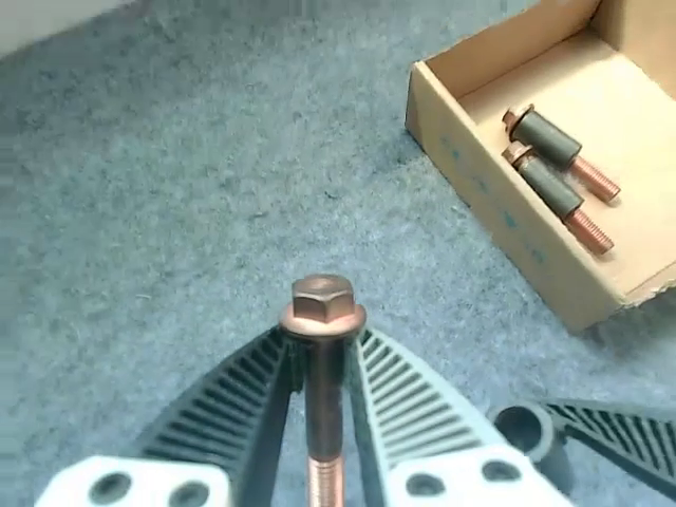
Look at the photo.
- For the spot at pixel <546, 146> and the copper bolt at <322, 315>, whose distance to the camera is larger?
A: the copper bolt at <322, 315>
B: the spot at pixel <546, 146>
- B
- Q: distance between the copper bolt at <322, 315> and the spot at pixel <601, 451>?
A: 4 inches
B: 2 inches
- A
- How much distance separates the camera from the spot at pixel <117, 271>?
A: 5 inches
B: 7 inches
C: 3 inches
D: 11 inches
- D
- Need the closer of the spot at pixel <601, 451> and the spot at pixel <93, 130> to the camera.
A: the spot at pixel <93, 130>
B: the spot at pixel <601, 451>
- B
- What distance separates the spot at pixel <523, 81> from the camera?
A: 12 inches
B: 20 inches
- A
